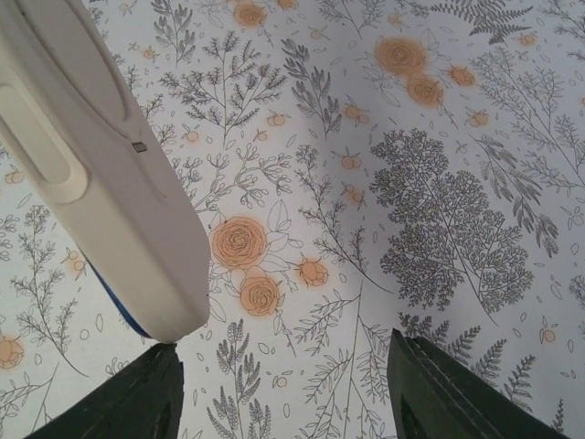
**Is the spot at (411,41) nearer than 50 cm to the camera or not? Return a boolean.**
True

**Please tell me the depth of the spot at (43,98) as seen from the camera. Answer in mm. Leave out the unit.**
71

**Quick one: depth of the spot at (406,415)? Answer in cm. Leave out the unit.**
9.1

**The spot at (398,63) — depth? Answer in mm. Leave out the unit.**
346

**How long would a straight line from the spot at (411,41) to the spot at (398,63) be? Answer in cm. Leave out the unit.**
3.0

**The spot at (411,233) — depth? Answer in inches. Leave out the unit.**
11.2

